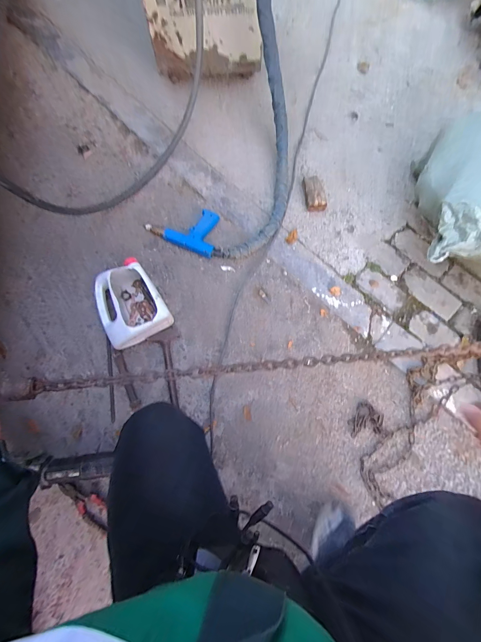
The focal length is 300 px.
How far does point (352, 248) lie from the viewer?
0.987m

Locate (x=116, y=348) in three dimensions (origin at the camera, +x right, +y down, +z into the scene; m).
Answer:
(-0.348, 0.077, 0.837)

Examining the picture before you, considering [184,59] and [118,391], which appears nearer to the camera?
[118,391]

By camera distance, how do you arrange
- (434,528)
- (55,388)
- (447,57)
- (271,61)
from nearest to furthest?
(434,528) < (55,388) < (271,61) < (447,57)

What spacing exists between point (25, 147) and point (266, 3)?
0.927m

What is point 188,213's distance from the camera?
1.037 metres

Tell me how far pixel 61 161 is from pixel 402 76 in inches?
55.30

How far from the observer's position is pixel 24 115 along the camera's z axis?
1.130 m

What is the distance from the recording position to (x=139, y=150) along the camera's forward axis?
1101mm

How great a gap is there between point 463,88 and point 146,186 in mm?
1362

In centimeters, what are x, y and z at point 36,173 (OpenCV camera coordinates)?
(-72.6, -52.4, 105.9)

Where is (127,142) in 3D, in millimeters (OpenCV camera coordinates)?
(-425, -669, 1115)

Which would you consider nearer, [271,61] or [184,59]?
[271,61]

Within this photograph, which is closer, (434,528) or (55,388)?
(434,528)

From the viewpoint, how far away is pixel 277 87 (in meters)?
0.957

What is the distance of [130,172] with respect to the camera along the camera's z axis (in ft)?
3.518

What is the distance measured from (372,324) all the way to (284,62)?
3.867ft

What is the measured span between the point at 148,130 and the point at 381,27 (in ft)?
3.727

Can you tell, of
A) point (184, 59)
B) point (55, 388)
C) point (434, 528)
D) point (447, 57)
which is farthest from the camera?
point (447, 57)

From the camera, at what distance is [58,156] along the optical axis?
1080 millimetres

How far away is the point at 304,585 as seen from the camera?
41.0cm

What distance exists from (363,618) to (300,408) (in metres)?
0.478

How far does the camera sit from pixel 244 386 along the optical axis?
848 mm
